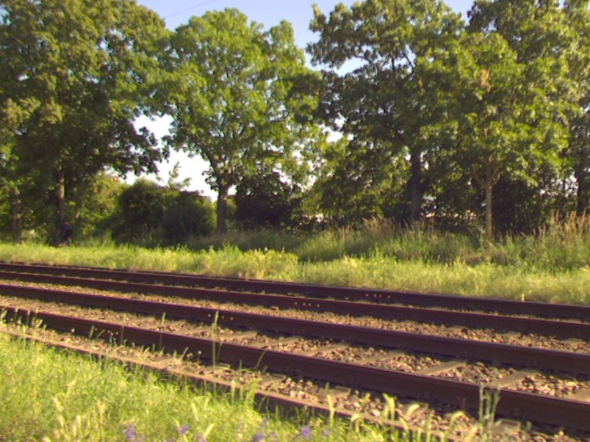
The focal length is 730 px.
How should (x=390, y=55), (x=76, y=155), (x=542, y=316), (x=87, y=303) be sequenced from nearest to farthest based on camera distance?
1. (x=542, y=316)
2. (x=87, y=303)
3. (x=390, y=55)
4. (x=76, y=155)

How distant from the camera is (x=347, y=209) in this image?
3537 cm

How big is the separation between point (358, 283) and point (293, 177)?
108 ft

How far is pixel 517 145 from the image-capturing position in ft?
59.2

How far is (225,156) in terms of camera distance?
36568 mm

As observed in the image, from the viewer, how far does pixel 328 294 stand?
1183cm

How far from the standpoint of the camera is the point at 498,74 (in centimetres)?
1930

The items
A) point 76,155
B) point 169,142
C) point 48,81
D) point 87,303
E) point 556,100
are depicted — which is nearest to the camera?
point 87,303

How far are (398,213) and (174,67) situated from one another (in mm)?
13758

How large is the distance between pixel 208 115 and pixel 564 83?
52.1 ft

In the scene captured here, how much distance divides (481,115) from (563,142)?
7.95 ft

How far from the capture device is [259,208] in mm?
36010

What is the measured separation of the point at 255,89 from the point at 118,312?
86.0 ft

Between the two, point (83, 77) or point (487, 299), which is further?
point (83, 77)

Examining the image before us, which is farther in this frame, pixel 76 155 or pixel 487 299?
pixel 76 155

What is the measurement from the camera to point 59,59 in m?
35.4

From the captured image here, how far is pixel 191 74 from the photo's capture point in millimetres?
34360

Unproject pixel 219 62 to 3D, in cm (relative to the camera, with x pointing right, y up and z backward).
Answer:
(-357, 739, -3535)

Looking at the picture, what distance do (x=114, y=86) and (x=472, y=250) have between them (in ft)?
70.8

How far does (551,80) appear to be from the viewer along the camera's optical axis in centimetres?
1940

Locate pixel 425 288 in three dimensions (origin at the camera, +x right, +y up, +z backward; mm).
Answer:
(2072, -1033, -11524)

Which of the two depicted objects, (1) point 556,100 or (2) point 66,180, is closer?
(1) point 556,100

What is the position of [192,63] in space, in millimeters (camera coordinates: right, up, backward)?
(-4997, 7552, -36532)
